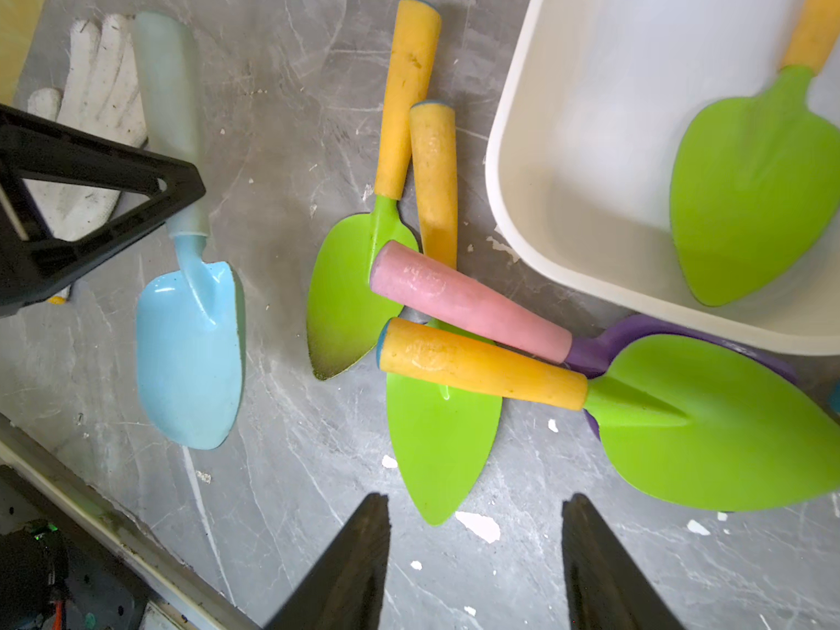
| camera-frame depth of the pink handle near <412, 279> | 17cm |
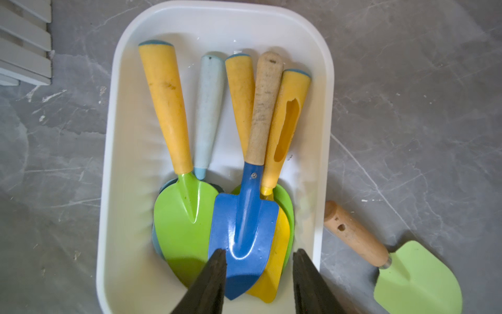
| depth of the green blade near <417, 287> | 19cm |
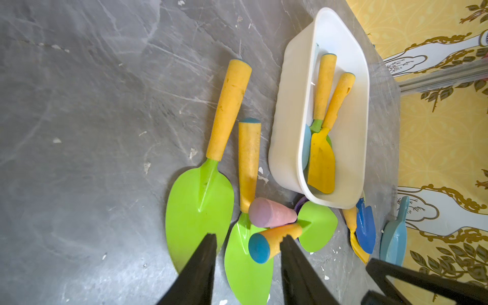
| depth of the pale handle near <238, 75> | 17cm |
